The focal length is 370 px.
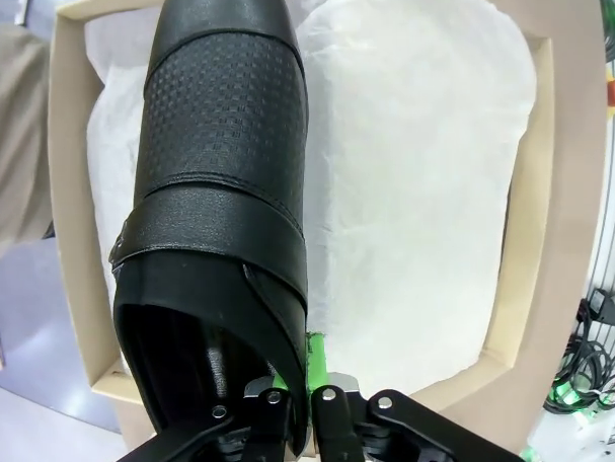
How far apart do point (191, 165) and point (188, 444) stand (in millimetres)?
77

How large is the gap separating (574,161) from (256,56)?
29.9cm

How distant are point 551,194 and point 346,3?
0.780ft

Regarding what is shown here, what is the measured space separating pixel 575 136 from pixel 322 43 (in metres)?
0.240

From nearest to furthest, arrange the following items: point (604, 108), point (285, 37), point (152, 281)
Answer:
point (152, 281) → point (285, 37) → point (604, 108)

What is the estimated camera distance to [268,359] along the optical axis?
0.095m

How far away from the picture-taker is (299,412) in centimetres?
9.9

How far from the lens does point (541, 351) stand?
1.035 ft

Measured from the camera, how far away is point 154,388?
0.366 feet

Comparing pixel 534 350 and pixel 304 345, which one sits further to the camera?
pixel 534 350

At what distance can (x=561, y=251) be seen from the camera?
28.9 cm

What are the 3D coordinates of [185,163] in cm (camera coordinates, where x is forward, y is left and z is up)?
(10.4, 3.6, 2.0)

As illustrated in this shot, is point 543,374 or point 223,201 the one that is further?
point 543,374

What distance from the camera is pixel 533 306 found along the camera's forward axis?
1.011 feet

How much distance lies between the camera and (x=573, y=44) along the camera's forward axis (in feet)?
0.786

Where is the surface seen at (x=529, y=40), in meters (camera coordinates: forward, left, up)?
(0.251, -0.193, 0.167)

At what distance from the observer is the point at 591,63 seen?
0.782 ft

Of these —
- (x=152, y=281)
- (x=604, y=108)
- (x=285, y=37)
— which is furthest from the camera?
(x=604, y=108)

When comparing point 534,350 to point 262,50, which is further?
point 534,350

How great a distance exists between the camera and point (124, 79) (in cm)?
24.1

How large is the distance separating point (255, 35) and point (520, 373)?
0.389m

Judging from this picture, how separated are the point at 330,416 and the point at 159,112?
106 mm

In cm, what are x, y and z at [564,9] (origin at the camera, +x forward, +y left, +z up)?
(23.2, -23.5, 20.3)
